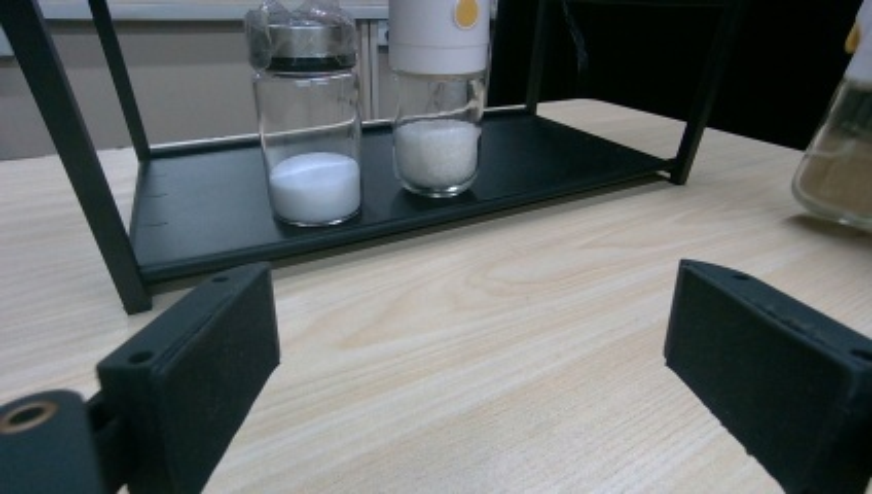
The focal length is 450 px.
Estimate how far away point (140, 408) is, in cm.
5.9
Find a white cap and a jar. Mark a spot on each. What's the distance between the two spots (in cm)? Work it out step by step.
White cap: pixel (441, 27), depth ≈ 24.0 cm
Jar: pixel (307, 81), depth ≈ 22.1 cm
Difference in the image plane ≈ 7.6 cm
Depth difference = 24.0 − 22.1 = 1.9 cm
Total distance = √(difference in the image plane² + depth difference²) = √(7.6² + 1.9²) = 7.8 cm
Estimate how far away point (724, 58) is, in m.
0.319
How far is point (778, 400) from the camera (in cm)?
6.8
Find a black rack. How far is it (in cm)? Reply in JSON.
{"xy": [204, 227], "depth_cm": 25.9}
